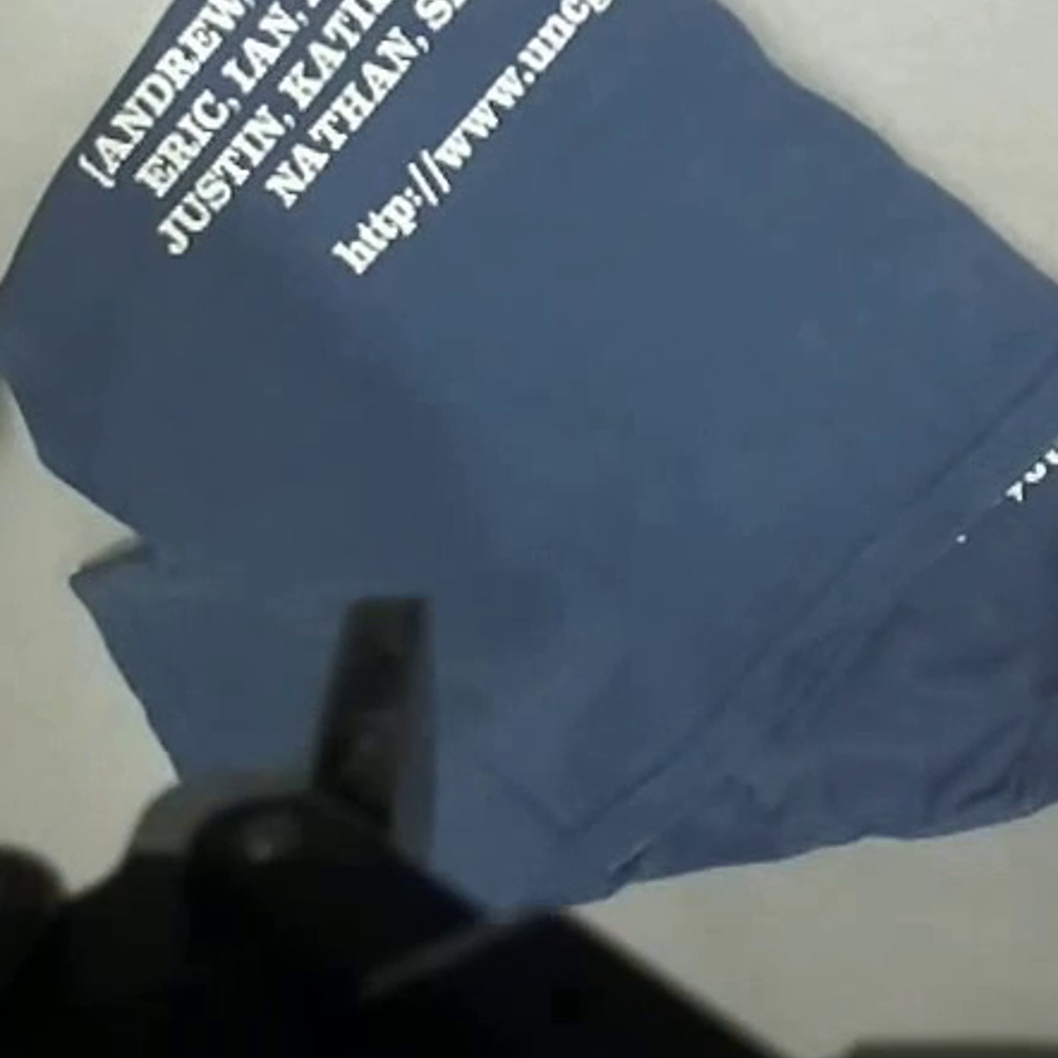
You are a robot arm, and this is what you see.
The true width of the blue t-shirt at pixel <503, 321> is 11.0 inches.
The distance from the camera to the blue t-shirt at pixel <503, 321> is 21.5 inches.
